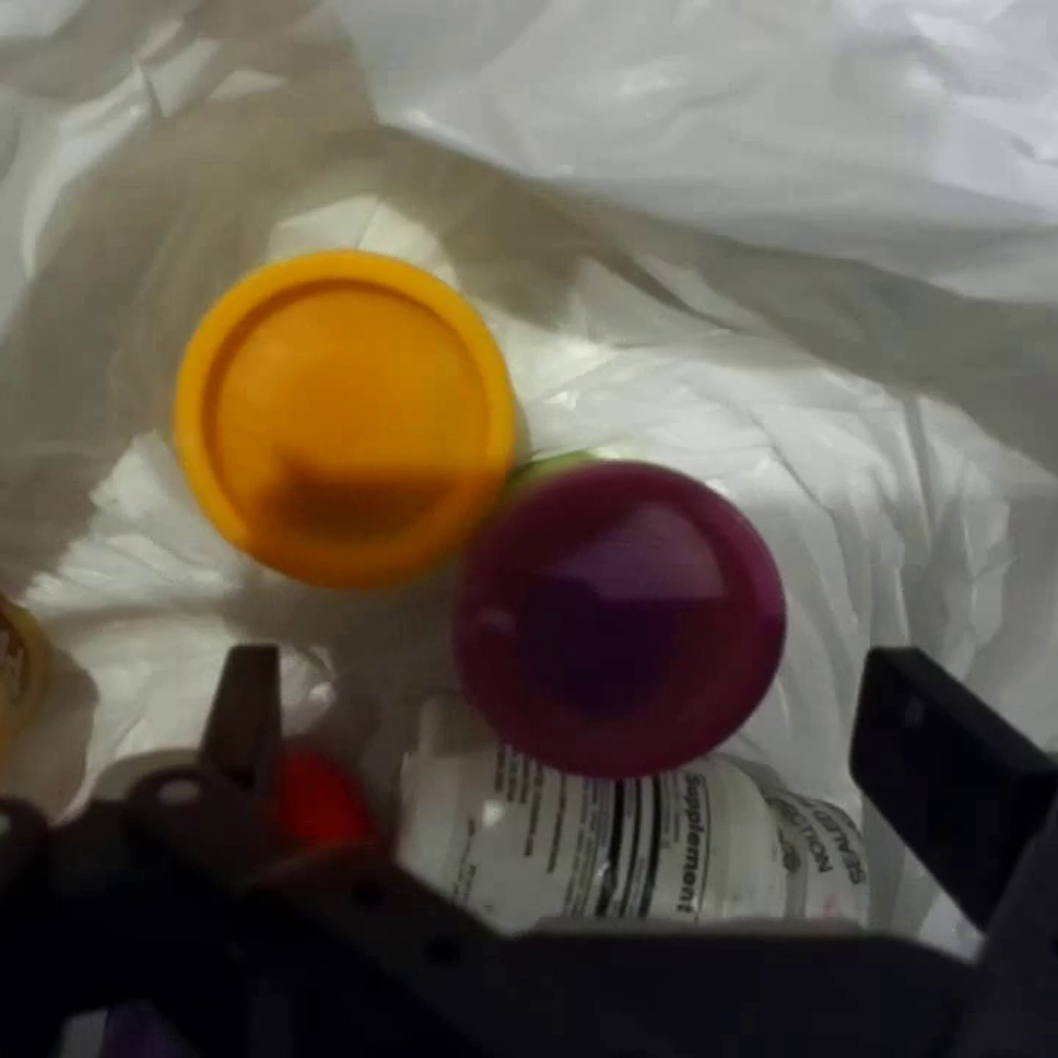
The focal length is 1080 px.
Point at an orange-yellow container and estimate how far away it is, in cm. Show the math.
Location: (341, 391)
Edge pixels: (191, 341), (498, 494)
Size in pixels = sqrt((498 - 191)**2 + (494 - 341)**2) = 343 px
True size ~ 5.0 cm
Depth = focal length * true size / size in pixels = 1080 * 5.0 / 343 = 15.7 cm
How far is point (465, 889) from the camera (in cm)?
18.5
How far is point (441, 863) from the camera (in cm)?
18.5
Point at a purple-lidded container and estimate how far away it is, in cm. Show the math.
Location: (616, 634)
Edge pixels: (458, 585), (780, 654)
Size in pixels = sqrt((780 - 458)**2 + (654 - 585)**2) = 329 px
True size ~ 5.0 cm
Depth = focal length * true size / size in pixels = 1080 * 5.0 / 329 = 16.4 cm
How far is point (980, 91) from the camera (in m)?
0.137
